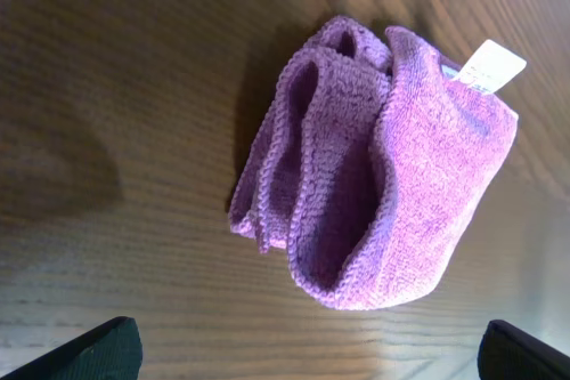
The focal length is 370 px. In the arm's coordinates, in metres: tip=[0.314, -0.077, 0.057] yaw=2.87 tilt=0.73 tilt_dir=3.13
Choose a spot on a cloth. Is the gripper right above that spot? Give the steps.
Cloth: pixel (380, 148)
Going straight down, the gripper lands at: (188, 253)
Error right in the picture ≈ 0.051 m
Error up in the picture ≈ 0.042 m
Picture right, in the arm's axes = (cos(yaw), sin(yaw)) = (cos(2.87), sin(2.87)) = (-0.963, 0.268)
Picture up, in the arm's axes = (-sin(yaw), cos(yaw)) = (-0.268, -0.963)
Move = error right × picture right + error up × picture up = 0.051 × (-0.963, 0.268) + 0.042 × (-0.268, -0.963) = (-0.060, -0.027) m
Target = tip + move = (0.314, -0.077) + (-0.060, -0.027) = (0.254, -0.104) m
Distance to move = √((-0.060)² + (-0.027)²) = 0.066 m
Lined up (within 0.02 m)? 0.066 ≥ 0.02, so no
